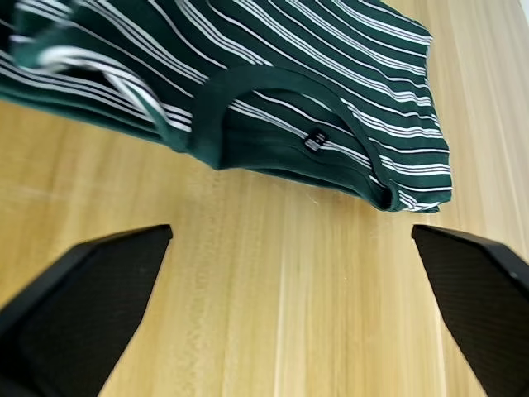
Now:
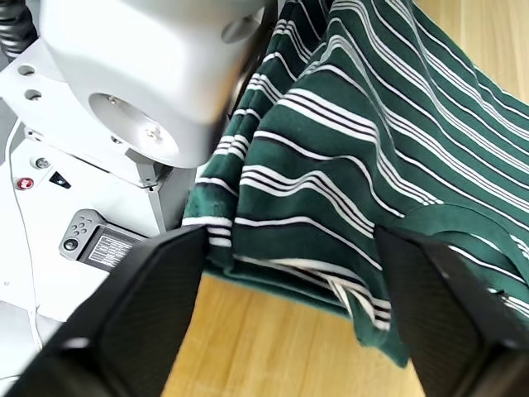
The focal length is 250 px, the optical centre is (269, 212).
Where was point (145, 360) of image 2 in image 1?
on the gripper
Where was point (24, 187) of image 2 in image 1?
out of view
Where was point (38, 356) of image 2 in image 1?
on the gripper
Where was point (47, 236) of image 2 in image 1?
out of view
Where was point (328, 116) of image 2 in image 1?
out of view
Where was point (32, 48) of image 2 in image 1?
out of view
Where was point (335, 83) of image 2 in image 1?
out of view
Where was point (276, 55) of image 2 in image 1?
out of view
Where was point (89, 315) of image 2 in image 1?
on the gripper
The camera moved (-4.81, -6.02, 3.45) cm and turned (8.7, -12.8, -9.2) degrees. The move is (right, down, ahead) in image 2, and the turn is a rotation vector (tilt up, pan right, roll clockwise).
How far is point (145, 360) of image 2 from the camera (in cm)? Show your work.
Match in image 1: it moves with the camera, so can't triangulate
Depth ≈ 6.1 cm
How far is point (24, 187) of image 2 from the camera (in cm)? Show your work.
Match in image 1: out of view, so can't triangulate
Depth ≈ 62.2 cm
